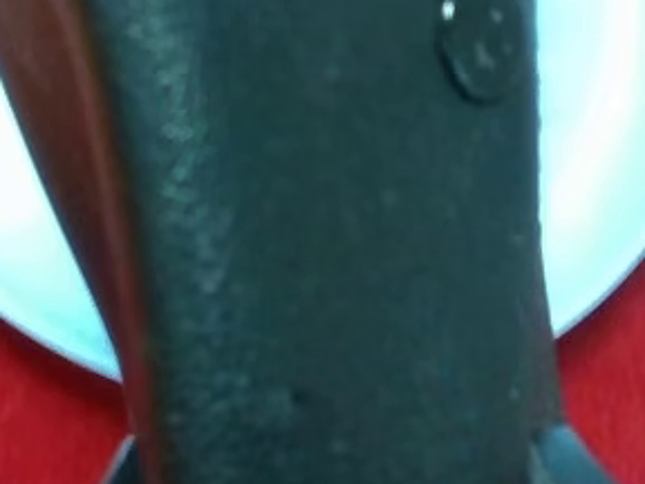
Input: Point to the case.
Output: (303, 157)
